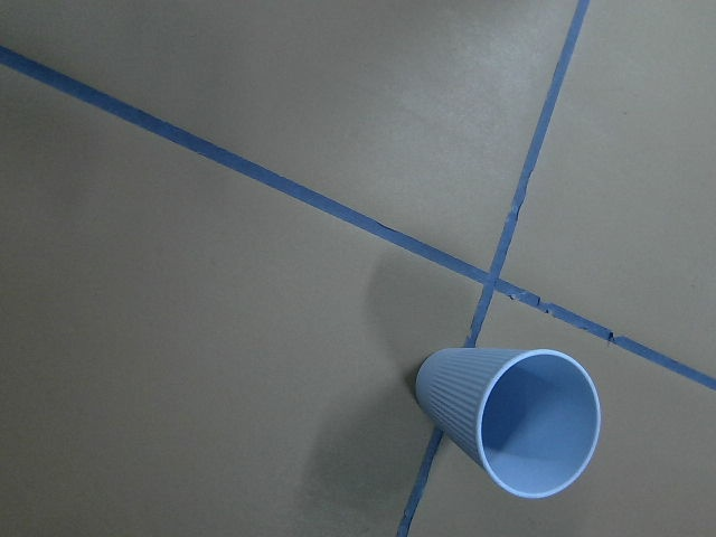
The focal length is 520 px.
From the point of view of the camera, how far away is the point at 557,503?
0.423 metres

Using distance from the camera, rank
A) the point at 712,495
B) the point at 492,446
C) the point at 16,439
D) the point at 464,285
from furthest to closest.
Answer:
the point at 712,495 > the point at 464,285 > the point at 492,446 > the point at 16,439

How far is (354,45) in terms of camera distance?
36.9 cm

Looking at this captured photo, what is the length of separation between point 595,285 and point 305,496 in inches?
11.25

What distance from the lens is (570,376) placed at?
0.312 metres

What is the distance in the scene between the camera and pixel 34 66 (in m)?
0.306

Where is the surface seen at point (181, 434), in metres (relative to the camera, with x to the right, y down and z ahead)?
(-0.113, 0.105, 0.332)

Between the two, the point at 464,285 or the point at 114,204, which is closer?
the point at 114,204

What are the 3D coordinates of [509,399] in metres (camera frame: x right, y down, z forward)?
(0.107, 0.091, 0.365)

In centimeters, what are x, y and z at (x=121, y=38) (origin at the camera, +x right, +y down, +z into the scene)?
(-14.7, -14.4, 32.1)

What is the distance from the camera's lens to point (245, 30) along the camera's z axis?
13.58 inches

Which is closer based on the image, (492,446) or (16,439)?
(16,439)

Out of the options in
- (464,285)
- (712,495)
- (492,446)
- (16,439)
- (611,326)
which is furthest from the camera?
(712,495)

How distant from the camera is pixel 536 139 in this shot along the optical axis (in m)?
0.417

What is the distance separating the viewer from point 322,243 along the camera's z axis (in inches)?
14.22

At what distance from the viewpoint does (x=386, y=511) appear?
37.6cm

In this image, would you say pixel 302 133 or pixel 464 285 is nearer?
pixel 302 133

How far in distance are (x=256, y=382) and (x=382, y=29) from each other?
26.5 cm

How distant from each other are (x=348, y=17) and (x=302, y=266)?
18.0 centimetres

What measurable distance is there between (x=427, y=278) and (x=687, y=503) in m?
0.331

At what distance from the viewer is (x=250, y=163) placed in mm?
346

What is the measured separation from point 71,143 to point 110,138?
0.073 feet

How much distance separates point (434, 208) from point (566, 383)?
0.152m
